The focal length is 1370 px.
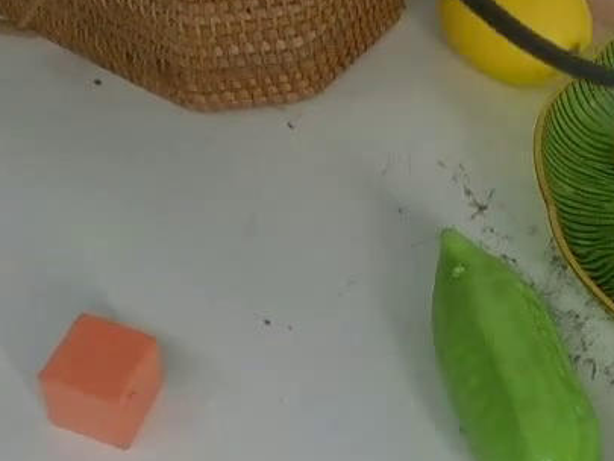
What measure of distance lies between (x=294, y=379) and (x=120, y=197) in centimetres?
13.5

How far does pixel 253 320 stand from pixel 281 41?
13.9 centimetres

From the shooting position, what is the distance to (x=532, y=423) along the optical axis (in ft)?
1.709

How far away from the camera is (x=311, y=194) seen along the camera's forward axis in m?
0.658

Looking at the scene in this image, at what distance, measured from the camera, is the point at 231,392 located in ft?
1.913

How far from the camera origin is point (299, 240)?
2.094 feet

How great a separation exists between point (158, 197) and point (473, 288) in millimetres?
173

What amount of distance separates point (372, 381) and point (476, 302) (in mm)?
62

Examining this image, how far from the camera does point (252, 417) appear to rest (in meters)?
0.574

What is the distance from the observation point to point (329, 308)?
0.612 meters

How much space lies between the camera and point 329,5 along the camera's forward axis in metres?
0.658

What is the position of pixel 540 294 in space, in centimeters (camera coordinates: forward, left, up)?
(61.8, -10.6, -2.9)

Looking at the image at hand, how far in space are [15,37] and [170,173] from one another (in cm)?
13.3

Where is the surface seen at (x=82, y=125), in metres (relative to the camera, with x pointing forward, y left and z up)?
(0.690, 0.112, 0.053)

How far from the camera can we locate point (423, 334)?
603 millimetres

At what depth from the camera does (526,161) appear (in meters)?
0.672

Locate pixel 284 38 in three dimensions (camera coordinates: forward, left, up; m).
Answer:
(0.656, 0.011, 0.091)
